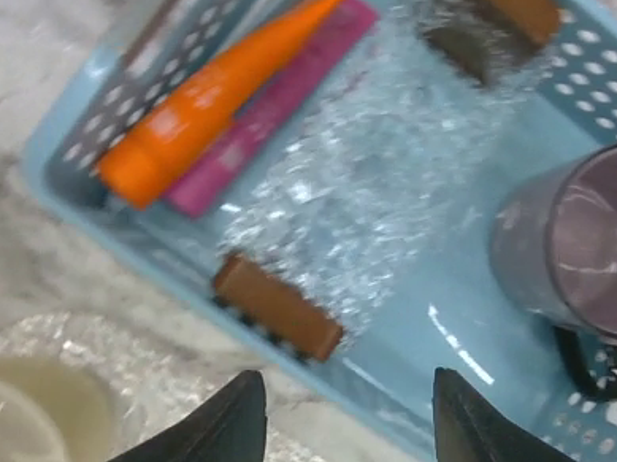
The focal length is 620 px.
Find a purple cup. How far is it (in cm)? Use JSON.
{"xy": [606, 245], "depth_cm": 35.7}
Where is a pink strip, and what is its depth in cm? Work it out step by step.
Position in the image: (286, 97)
Edge pixels: (177, 211), (369, 5)
Size in pixels = √((369 - 177)² + (211 - 5)²) = 282 px
Real size ≈ 15.2 cm
Depth = focal length × real size / size in pixels = 620 × 15.2 / 282 = 33.4 cm
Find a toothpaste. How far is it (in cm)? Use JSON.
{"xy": [218, 91], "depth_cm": 27.7}
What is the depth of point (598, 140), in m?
0.361
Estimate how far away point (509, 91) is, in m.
0.295
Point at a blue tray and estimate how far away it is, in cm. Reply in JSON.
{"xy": [75, 173], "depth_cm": 27.0}
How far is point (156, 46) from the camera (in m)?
0.269
